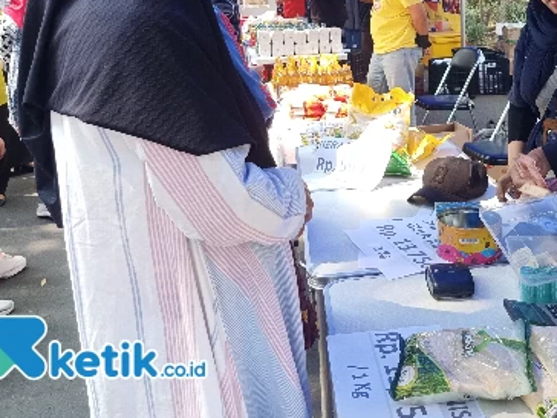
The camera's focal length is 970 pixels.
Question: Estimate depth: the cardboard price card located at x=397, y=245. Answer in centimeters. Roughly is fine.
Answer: 205

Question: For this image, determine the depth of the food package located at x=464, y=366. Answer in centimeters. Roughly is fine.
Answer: 145

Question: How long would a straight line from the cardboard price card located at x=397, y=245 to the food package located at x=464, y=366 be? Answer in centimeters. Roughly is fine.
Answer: 62

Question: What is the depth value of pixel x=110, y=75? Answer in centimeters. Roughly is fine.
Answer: 134

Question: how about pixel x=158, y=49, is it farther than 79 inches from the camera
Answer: No.

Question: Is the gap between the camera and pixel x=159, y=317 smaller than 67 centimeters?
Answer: No.

